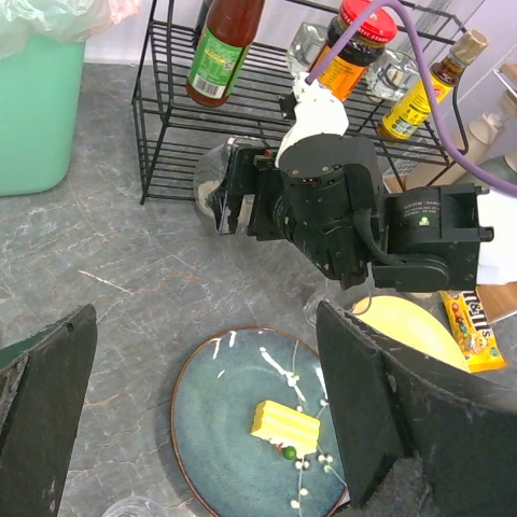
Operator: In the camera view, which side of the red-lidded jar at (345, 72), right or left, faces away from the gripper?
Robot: right
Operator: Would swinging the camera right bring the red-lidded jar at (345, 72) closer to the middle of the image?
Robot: yes
